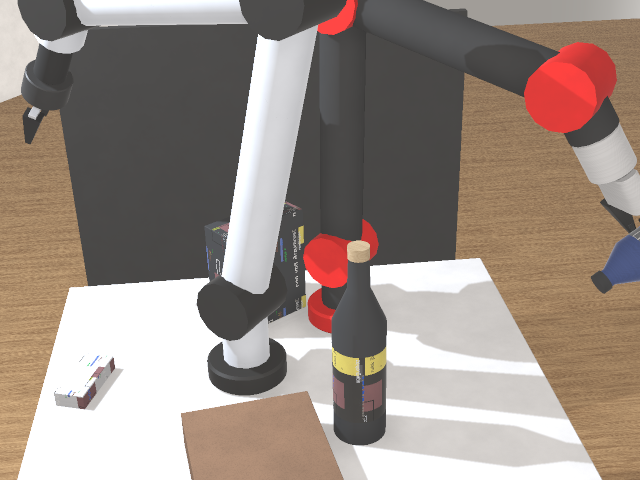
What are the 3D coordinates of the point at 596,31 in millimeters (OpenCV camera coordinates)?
(1732, -1306, 5739)

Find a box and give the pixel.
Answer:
(84, 381)

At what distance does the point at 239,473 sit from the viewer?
1175 mm

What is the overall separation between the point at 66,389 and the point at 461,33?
2.573 ft

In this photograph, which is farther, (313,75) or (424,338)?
(313,75)

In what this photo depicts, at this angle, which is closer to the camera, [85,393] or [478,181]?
[85,393]

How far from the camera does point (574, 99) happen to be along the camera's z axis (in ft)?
3.70

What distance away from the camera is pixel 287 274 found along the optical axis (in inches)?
62.33

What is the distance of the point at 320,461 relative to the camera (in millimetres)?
1192

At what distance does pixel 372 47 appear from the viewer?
1809mm

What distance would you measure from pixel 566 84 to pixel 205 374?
2.361ft

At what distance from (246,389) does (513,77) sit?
61.1 cm

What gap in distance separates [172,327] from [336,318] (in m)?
0.45

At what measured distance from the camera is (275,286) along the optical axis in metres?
1.39

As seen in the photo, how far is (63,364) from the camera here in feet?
4.92

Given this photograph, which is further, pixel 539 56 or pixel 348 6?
pixel 348 6

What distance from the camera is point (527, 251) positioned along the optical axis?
10.452ft

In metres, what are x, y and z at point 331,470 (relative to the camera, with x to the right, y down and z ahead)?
(0.015, 0.296, 1.176)
